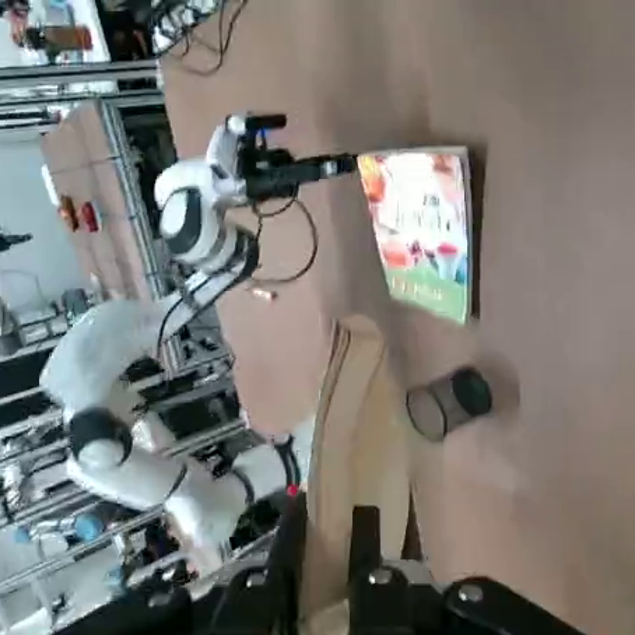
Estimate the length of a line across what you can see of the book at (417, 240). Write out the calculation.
Actual size ≈ 24.3 cm
Endpoints: (412, 148), (421, 307)
Apparent size = √((421 − 412)² + (307 − 148)²) = 159 px
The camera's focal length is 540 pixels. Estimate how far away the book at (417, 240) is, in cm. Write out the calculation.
Distance = focal length × actual size / apparent size = 540 × 24.3 / 159 = 82.5 cm
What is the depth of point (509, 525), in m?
0.866
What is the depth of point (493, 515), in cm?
89.4
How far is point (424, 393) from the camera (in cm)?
78.8
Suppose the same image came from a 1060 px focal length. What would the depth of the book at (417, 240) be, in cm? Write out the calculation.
Distance = focal length × actual size / apparent size = 1060 × 24.3 / 159 = 162.0 cm
